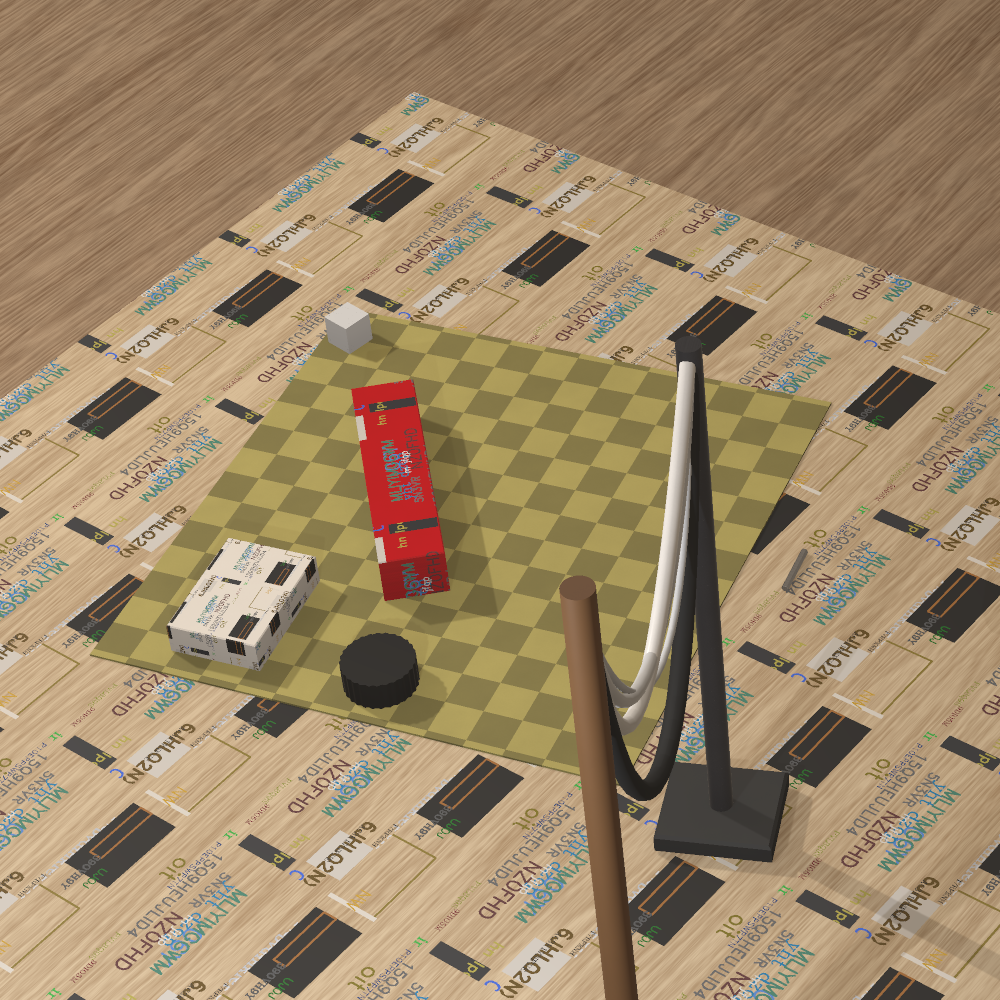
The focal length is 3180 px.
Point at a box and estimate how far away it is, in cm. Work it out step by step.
Pixel: (400, 491)
Opposite edges: (368, 494), (432, 484)
Span in pixels = sqrt((432 - 368)^2 + (494 - 484)^2) = 65 px
True span: about 4.5 cm
Depth = focal length * true span / span in pixels = 3180 * 4.5 / 65 = 220.2 cm
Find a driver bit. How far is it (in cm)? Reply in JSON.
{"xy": [794, 570], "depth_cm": 217.2}
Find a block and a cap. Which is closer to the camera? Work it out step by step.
Block: at (348, 328), depth: about 239.4 cm
Cap: at (379, 670), depth: about 211.0 cm
Comparison: 211.0 < 239.4
Answer: cap
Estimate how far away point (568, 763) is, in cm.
205.7
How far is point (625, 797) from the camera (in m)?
2.031
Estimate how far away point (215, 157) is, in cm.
380.8
